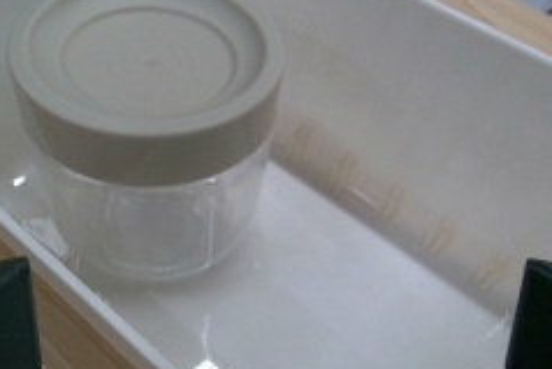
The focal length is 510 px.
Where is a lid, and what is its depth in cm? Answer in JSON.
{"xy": [147, 54], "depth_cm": 15.1}
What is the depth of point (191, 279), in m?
0.202
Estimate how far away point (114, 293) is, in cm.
19.6
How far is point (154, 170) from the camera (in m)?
0.131
